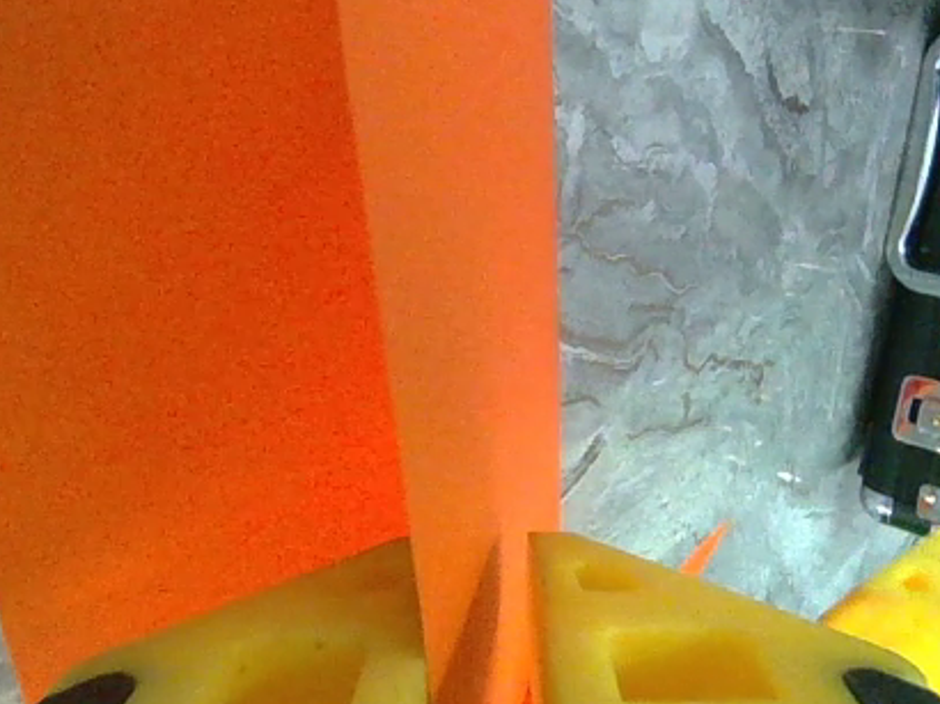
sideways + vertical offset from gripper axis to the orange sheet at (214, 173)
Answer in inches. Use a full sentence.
The gripper should go 1.2 inches to the left and 1.4 inches up.

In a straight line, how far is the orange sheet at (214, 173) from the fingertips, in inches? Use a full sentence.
Right now, the orange sheet at (214, 173) is 2.0 inches from the gripper tips.

